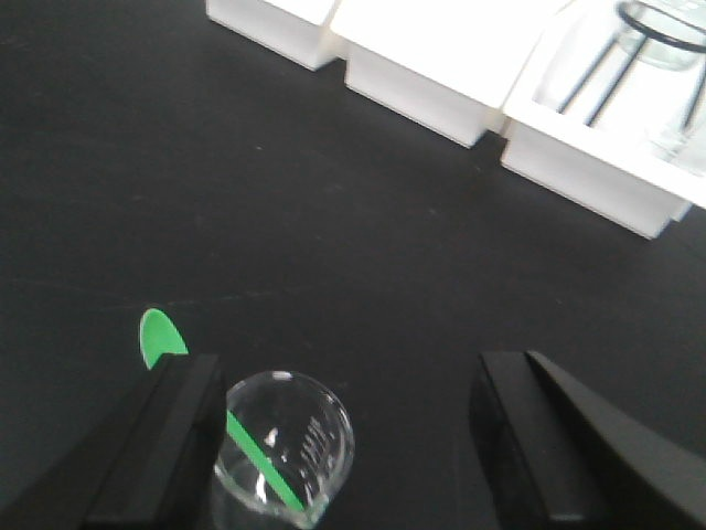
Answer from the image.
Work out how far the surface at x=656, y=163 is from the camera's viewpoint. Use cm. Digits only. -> 37.8
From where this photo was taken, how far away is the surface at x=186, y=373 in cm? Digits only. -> 10.1
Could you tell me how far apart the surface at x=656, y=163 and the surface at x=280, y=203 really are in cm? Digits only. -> 26.0
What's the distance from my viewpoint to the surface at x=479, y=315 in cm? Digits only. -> 33.2
